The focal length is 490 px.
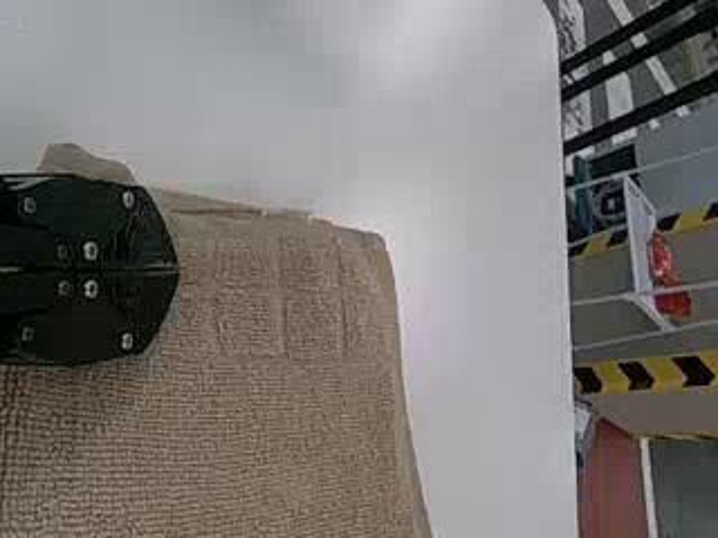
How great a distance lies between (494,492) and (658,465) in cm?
312.6

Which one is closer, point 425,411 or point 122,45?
point 122,45

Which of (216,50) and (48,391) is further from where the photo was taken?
(216,50)

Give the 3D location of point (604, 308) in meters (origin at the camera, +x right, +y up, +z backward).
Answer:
(1.028, -0.164, -2.080)

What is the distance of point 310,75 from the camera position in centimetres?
31.6

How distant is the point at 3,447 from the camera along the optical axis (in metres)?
0.150

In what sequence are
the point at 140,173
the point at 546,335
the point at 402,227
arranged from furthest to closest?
1. the point at 546,335
2. the point at 402,227
3. the point at 140,173

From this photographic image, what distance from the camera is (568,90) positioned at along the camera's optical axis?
2.100 m

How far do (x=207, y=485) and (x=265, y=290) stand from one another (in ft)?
0.282

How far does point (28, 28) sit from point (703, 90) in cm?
205.5

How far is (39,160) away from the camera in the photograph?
0.191 m

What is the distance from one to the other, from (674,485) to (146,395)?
351.7 cm

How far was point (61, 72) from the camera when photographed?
8.08 inches

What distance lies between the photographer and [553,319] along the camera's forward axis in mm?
453

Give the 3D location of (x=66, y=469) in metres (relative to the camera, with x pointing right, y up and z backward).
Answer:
(-0.099, -0.068, -0.159)

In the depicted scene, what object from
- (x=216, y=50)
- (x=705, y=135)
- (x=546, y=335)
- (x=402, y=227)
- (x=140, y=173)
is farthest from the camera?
(x=705, y=135)

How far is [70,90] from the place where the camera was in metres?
0.206

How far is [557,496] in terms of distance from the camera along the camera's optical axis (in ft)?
1.255

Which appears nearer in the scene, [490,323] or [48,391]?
[48,391]

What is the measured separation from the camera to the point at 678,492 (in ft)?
9.481

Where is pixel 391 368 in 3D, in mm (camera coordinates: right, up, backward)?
(17, -54, -267)

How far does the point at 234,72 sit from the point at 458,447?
0.270 metres

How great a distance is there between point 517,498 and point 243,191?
0.284 meters
